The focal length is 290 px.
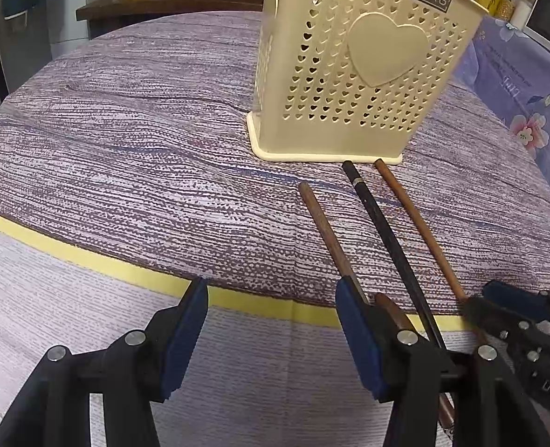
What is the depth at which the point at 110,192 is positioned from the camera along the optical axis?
0.530ft

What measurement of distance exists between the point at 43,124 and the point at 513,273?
17.22 inches

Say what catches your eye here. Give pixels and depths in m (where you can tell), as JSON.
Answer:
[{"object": "cream perforated utensil holder", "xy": [360, 69], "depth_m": 0.148}, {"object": "yellow band", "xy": [85, 256]}, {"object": "brown handle", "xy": [327, 237], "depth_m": 0.169}]

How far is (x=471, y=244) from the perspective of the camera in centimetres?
19.1

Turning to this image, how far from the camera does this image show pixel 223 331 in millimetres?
130

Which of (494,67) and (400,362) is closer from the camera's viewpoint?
(400,362)

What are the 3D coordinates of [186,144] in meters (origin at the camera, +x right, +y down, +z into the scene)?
(-0.064, -0.057, 0.196)

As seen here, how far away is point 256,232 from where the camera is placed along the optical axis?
6.48 inches

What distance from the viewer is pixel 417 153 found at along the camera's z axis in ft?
0.81

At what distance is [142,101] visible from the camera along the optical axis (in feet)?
0.72

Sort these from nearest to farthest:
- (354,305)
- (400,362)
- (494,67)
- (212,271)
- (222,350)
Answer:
(400,362) → (354,305) → (222,350) → (212,271) → (494,67)

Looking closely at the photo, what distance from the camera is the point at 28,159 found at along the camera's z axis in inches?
6.35

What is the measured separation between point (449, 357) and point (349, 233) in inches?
4.60

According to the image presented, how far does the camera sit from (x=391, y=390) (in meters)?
0.06

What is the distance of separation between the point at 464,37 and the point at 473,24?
0.01 m

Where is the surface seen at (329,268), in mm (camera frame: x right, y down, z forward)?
(31, 26, 160)

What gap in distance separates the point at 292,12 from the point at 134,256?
15.3 cm
